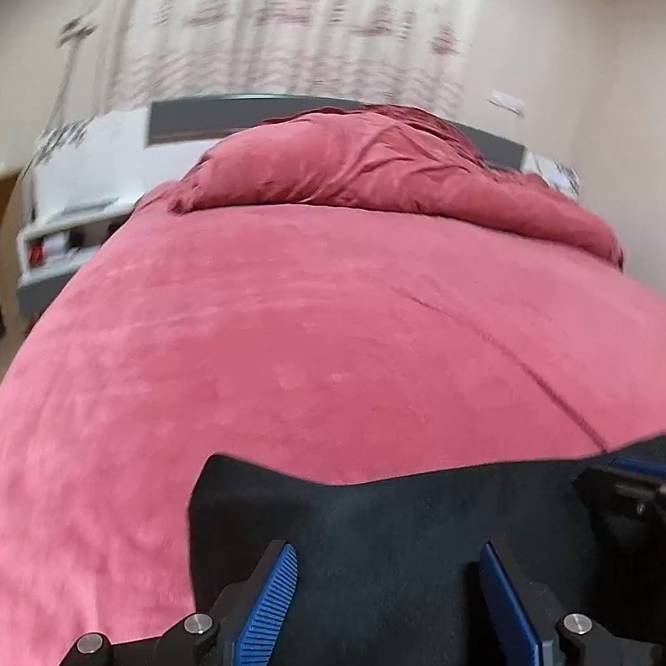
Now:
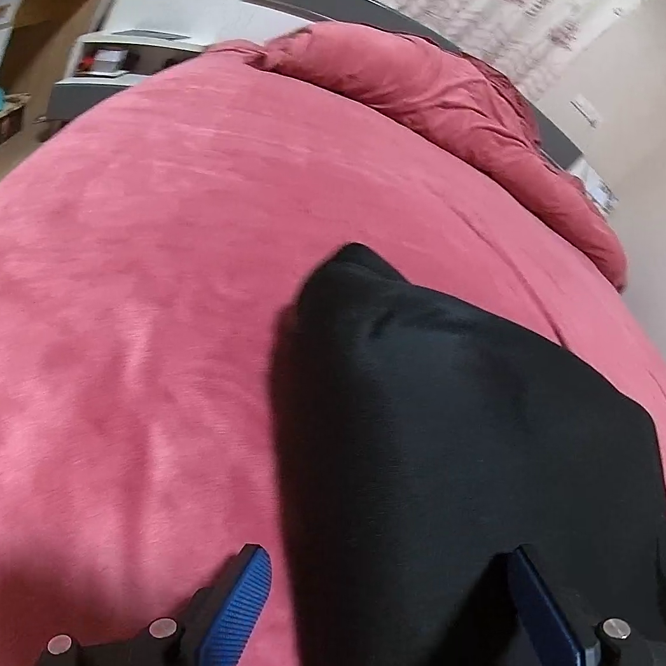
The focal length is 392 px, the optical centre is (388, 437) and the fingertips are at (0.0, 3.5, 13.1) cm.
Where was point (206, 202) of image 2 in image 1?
[121, 433]
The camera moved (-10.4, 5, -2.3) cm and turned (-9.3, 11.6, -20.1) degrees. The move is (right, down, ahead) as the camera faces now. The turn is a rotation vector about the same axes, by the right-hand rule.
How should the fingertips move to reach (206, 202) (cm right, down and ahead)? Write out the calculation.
Same point in image 1: (121, 433)
Lens distortion: too large to triangulate
Depth by eye: about 22.5 cm
Right of the camera: about -13.3 cm
Down from the camera: about -17.1 cm
Offset = (right, down, depth) - fingertips = (-13.3, -17.1, 22.5) - (0.0, 3.5, 13.1) = (-13.3, -20.6, 9.4) cm
Between the fingers? no
